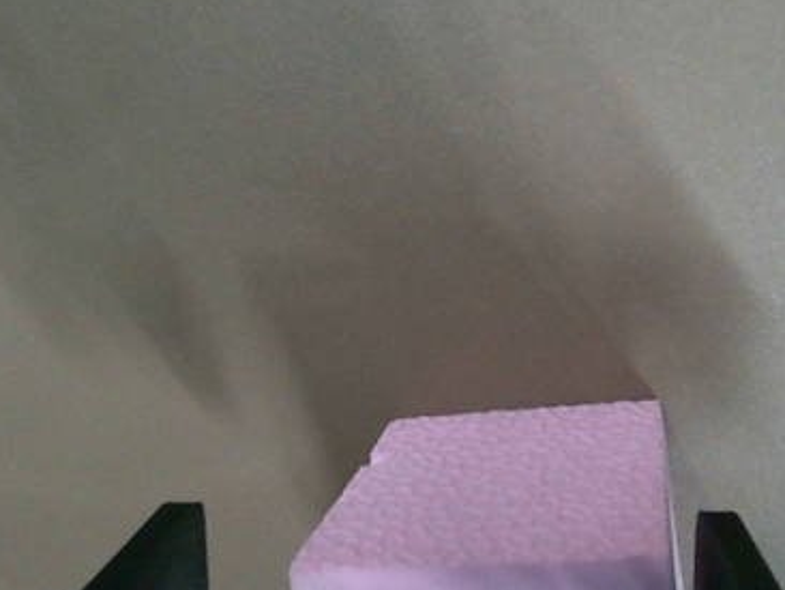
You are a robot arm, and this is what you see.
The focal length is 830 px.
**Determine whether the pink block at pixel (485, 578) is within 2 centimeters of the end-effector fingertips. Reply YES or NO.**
NO.

